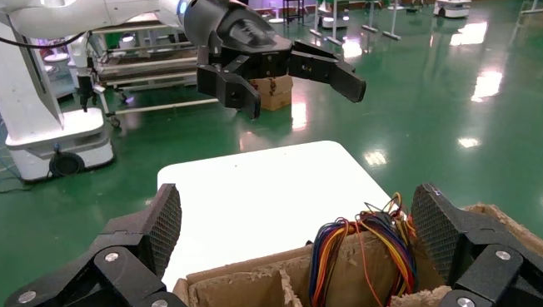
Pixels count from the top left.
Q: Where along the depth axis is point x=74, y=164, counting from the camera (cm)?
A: 242.4
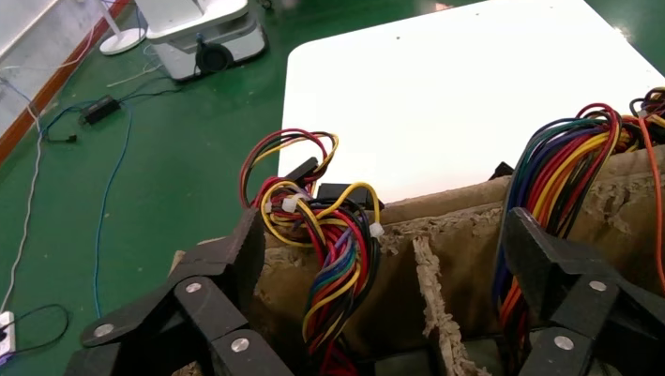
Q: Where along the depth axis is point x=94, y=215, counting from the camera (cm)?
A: 191.3
